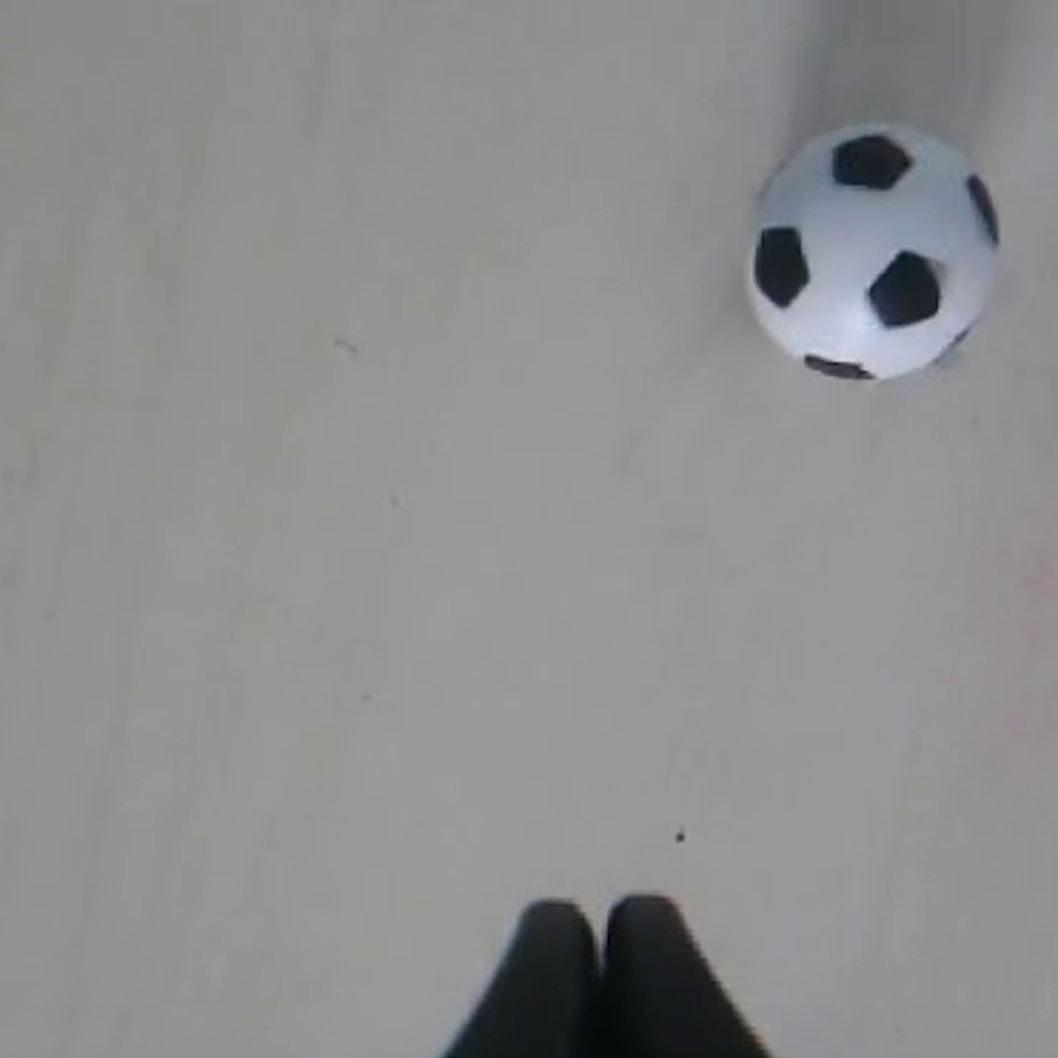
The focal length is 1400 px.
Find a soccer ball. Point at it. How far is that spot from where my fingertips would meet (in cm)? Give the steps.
Where the fingertips would meet: at (606, 1003), depth ≈ 12.0 cm
Soccer ball: at (879, 246), depth ≈ 18.4 cm
Forward = object depth − fingertip depth = 18.4 − 12.0 = 6.4 cm
Right of the fingertips ≈ 3.5 cm
Down from the fingertips ≈ -8.2 cm
Total distance = √(forward² + right² + down²) = √(6.4² + 3.5² + (-8.2)²) = 11.0 cm
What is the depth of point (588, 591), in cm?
22.0
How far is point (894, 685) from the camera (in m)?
0.222
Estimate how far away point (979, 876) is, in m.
0.225
